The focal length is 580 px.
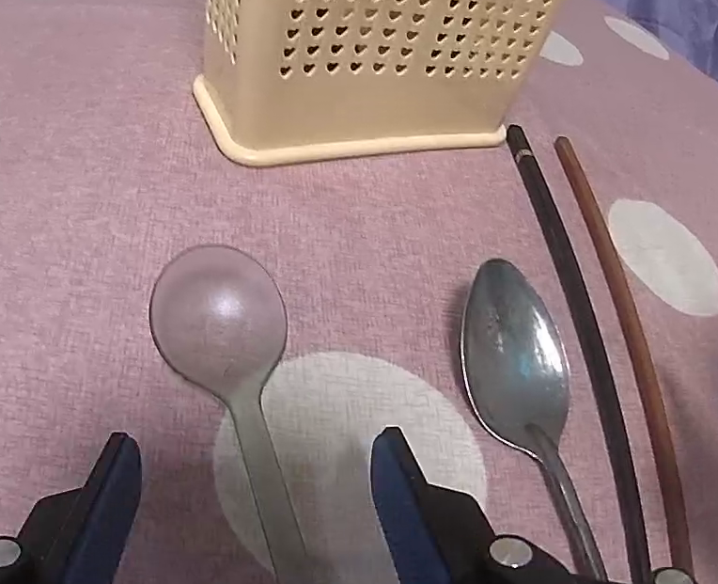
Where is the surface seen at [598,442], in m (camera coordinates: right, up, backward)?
(0.075, -0.045, -0.164)

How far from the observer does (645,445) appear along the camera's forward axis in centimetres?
16.8

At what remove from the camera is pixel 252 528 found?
0.403 ft

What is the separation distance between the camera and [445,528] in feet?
0.283

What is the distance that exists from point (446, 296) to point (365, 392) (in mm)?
48

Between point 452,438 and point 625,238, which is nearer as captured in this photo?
point 452,438

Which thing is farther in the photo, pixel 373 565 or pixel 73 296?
pixel 73 296

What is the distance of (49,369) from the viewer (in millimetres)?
132

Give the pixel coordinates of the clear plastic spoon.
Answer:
(220,317)

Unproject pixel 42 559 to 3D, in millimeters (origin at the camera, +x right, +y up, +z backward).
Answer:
(-45, -40, -69)

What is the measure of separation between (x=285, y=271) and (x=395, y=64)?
0.276 ft

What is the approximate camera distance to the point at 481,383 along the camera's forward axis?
0.155 m

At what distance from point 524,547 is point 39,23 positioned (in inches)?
11.77

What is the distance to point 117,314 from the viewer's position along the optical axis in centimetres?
14.8

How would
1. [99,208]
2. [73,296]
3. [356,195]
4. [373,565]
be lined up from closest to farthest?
1. [373,565]
2. [73,296]
3. [99,208]
4. [356,195]

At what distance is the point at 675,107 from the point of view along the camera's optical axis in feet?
1.200

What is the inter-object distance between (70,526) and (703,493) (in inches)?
7.35

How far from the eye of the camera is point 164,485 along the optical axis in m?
0.123
